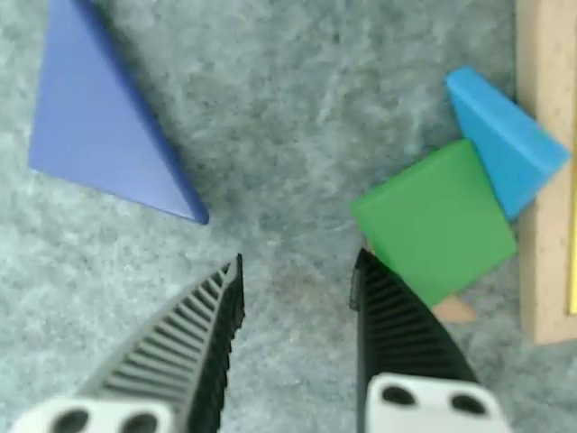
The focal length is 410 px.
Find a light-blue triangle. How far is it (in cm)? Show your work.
Pixel: (505, 149)
Endpoints: (454, 109), (541, 187)
Span in the image = √((541 - 454)² + (187 - 109)²) = 117 px
Actual span ≈ 2.6 cm
Distance = focal length × actual span / span in the image = 410 × 2.6 / 117 = 9.1 cm
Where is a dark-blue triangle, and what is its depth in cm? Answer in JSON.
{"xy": [100, 126], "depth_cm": 9.2}
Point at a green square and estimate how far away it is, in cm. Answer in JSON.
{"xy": [435, 221], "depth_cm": 9.8}
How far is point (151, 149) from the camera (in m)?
0.09
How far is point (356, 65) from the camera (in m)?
0.10
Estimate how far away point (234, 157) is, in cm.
10.3
